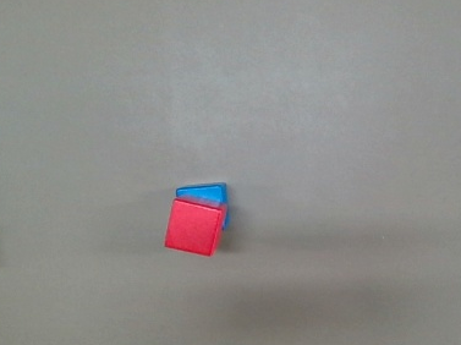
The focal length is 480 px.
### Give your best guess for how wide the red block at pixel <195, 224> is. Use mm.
Roughly 52 mm

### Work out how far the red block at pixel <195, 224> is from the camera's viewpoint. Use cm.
Roughly 46.3 cm

